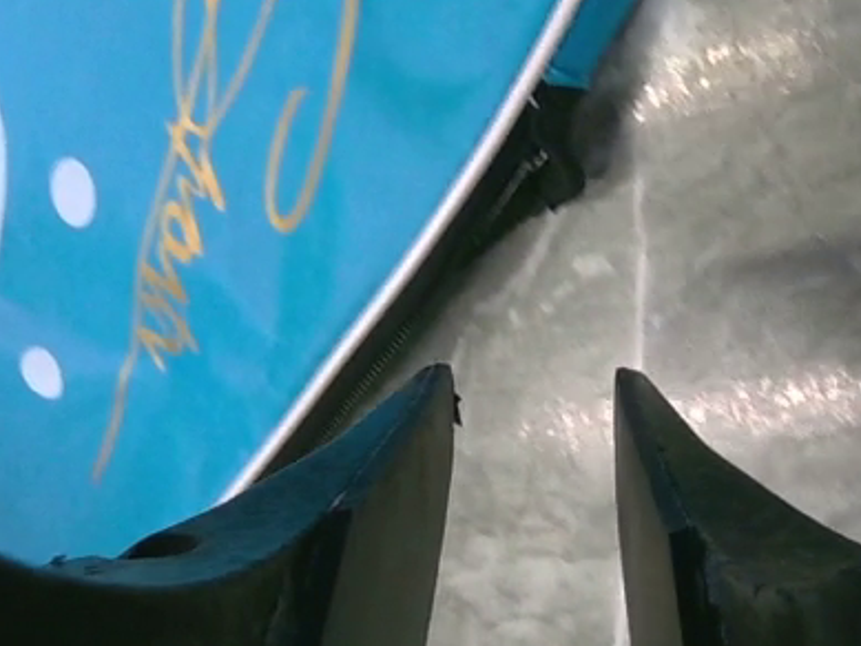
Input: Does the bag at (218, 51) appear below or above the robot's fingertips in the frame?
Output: above
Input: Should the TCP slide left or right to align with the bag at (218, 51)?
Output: left
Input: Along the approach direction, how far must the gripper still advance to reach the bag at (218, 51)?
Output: 0.079 m
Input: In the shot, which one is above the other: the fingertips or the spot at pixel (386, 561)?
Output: the fingertips
